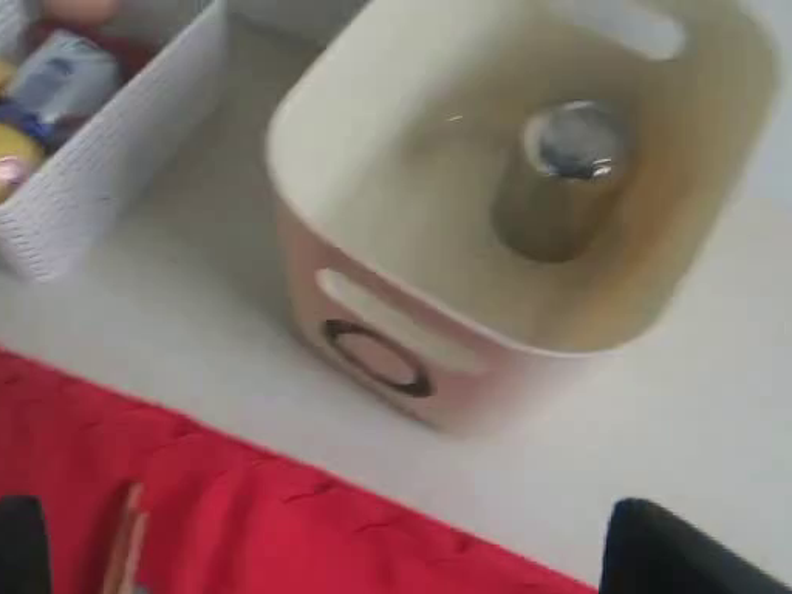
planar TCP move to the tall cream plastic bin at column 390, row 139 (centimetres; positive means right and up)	+4, +2
